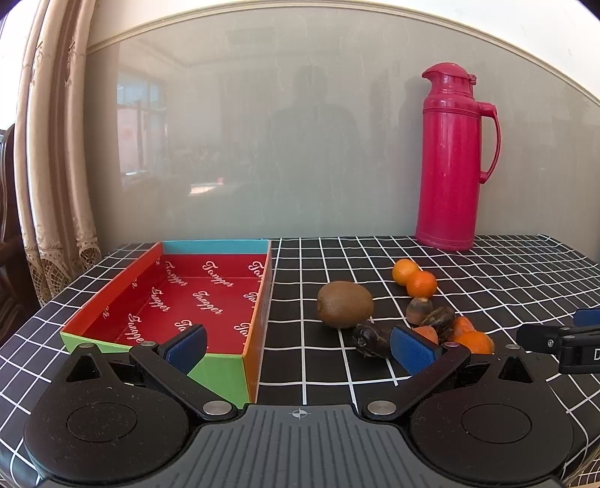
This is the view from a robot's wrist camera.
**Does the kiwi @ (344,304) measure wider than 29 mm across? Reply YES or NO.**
YES

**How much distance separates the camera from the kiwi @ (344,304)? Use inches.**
approx. 10.4 in

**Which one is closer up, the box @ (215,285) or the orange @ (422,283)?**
the orange

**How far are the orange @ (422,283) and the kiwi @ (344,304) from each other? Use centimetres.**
approx. 11.7 cm

